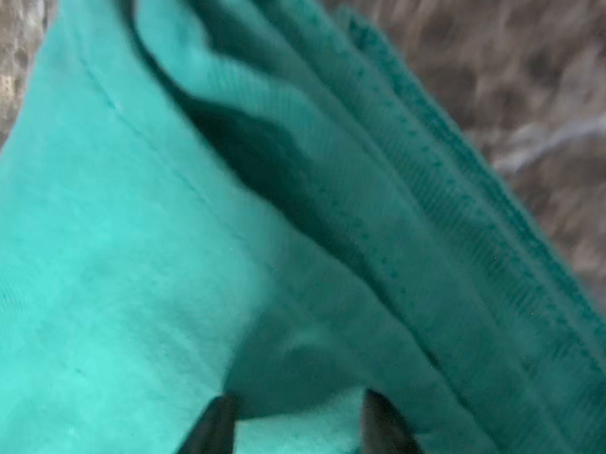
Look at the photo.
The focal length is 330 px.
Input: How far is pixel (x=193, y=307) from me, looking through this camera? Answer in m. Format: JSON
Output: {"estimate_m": 0.100}
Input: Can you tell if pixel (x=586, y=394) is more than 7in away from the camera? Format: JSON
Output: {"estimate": false}
